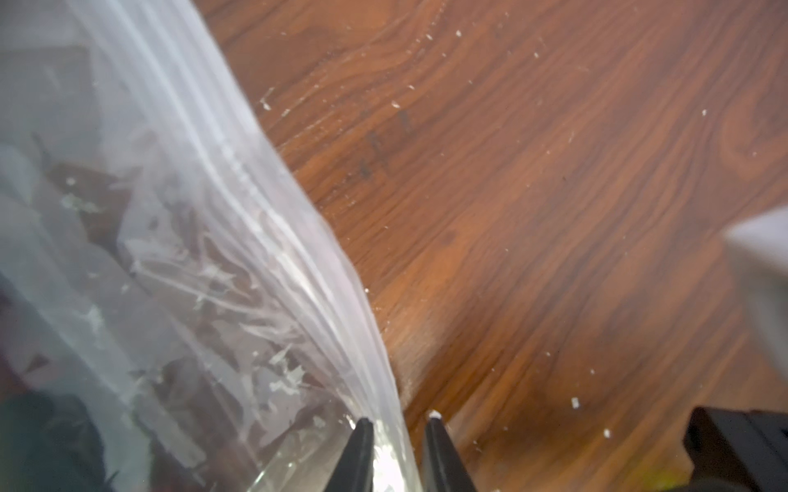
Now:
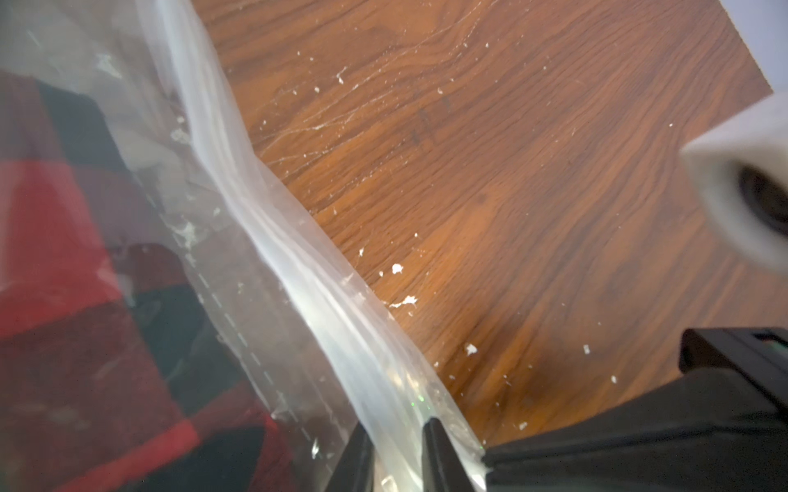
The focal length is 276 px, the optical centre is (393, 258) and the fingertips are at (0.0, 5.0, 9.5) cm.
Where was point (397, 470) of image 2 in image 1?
out of view
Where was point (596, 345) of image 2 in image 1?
[587, 397]
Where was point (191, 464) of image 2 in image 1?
out of view
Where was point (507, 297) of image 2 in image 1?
[479, 353]
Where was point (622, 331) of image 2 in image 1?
[620, 378]
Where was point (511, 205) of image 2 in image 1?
[487, 241]
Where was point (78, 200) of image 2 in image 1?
out of view
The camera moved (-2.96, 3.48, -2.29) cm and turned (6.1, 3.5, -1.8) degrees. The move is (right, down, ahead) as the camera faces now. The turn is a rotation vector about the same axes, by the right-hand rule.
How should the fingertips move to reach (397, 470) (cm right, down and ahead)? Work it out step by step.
Match in image 1: out of view, so can't triangulate
Estimated depth ≈ 10.5 cm
Right of the camera ≈ 0.1 cm
Down from the camera ≈ 7.6 cm
From the fingertips = (right, down, depth) − fingertips = (0.1, 7.6, 10.5) − (0.0, 5.0, 9.5) = (0.1, 2.6, 1.0) cm
Between the fingers? no
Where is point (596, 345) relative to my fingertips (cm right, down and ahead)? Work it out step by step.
Match in image 1: (587, 397)
Lens distortion: small
Corrected for the turn = (587, 397) rotated by (-6.1, -3.5, 1.8) degrees = (569, 435)
Shift in y = 435 − 345 = 90 px
Pixels from centre = 435 − 258 = 177 px
Depth = (focal length × move down − pixels from centre × move ahead) ÷ shift = (276 × 3.48 − 177 × (-2.29)) ÷ 90 = (960.48 − (-405.33)) ÷ 90 = 1365.81 ÷ 90 = 15.2 cm
Right of the camera ≈ 11.2 cm
Down from the camera ≈ 4.5 cm
From the fingertips = (right, down, depth) − fingertips = (11.2, 4.5, 15.2) − (0.0, 5.0, 9.5) = (11.2, -0.5, 5.7) cm
Between the fingers? no
